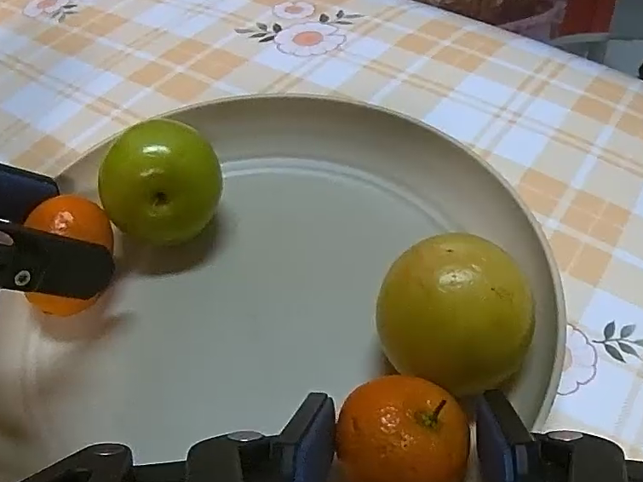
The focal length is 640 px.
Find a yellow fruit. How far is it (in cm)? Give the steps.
Pixel: (454, 304)
Opposite edges: (382, 282), (529, 341)
Apparent size = √((529 - 382)² + (341 - 282)²) = 158 px
True size ≈ 4.5 cm
Distance from the camera = focal length × true size / apparent size = 640 × 4.5 / 158 = 18.2 cm
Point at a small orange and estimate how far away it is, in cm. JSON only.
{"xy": [402, 438], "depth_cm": 13.5}
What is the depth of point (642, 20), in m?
1.321
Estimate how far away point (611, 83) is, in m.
0.331
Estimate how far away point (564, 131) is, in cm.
29.3
